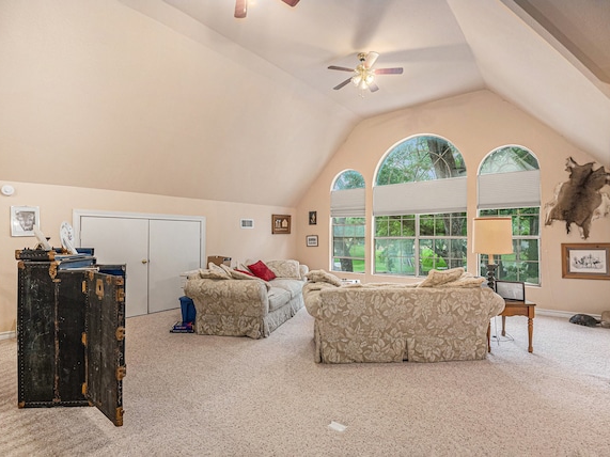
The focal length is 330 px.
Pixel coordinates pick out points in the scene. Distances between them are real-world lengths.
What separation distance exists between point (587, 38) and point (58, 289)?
177 inches

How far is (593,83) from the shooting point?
269cm

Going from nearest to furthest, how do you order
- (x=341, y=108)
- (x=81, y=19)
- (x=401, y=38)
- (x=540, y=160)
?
(x=81, y=19) < (x=401, y=38) < (x=540, y=160) < (x=341, y=108)

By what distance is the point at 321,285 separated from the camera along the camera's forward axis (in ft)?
11.4

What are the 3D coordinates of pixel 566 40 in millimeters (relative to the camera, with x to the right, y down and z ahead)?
(2113, -1520, 2608)

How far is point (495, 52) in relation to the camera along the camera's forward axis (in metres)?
3.72

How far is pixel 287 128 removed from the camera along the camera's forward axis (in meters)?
6.00

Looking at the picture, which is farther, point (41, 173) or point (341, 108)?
point (341, 108)

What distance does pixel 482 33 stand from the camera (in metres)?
3.41

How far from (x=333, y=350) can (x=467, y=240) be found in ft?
12.8

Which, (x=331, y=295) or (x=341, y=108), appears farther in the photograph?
(x=341, y=108)

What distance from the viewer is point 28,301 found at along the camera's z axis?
7.98 ft

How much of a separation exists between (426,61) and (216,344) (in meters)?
4.66

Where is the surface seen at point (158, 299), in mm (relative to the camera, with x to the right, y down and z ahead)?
(-2455, 1196, 5562)

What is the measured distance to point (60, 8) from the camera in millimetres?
3051

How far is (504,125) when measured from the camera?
18.1 ft

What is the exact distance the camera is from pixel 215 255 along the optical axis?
253 inches

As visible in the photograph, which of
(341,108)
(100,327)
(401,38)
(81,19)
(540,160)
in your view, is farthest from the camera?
(341,108)

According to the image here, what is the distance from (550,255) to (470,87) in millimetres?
3061

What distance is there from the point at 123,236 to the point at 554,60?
227 inches

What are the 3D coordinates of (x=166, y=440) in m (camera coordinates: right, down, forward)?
(-0.87, 1.33, 2.07)

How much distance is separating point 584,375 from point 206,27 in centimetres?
524
